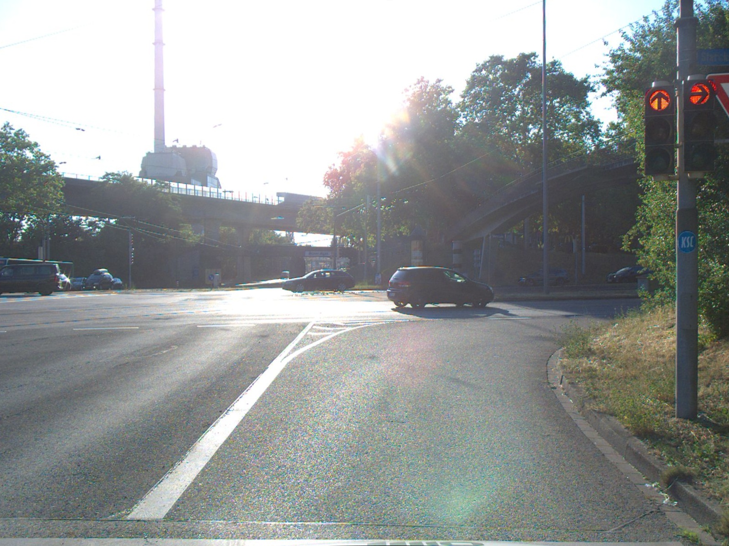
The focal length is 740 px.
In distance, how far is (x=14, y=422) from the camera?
24.2ft

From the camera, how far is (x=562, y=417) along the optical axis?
7749 millimetres

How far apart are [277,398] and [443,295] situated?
1880 cm

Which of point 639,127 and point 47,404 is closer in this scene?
point 47,404

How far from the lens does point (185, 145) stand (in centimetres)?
2580

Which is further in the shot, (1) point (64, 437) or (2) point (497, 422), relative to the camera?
(2) point (497, 422)

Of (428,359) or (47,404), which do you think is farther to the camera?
(428,359)

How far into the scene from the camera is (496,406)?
327 inches

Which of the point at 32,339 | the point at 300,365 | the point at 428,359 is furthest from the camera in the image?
the point at 32,339

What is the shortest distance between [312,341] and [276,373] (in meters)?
4.46

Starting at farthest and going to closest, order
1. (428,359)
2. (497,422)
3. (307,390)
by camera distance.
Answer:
(428,359), (307,390), (497,422)

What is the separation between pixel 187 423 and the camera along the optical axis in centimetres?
733

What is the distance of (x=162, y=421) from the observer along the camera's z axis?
7.48m

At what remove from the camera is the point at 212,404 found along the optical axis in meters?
8.25

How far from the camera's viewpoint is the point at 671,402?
7.47 m

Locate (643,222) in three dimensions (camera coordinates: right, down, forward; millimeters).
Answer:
(4868, -843, 12704)

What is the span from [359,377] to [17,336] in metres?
9.62

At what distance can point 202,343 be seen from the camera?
15.0 m

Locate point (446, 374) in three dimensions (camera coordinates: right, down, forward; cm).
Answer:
(119, 141, 1063)

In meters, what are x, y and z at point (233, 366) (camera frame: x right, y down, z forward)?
(-2.04, 1.38, 11.47)

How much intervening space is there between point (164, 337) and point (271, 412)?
916 cm

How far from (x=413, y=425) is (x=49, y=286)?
151 feet

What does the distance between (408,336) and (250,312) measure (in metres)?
9.60
